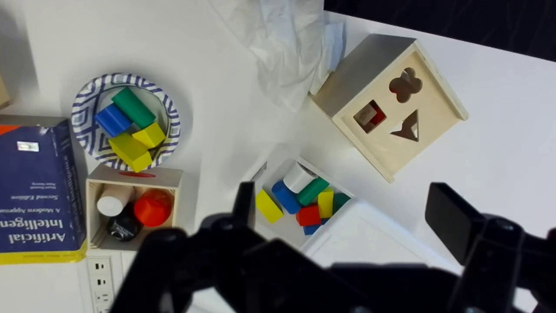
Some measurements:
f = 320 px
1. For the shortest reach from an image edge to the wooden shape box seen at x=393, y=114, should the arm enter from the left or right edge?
right
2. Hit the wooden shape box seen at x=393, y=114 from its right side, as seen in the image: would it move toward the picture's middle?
yes
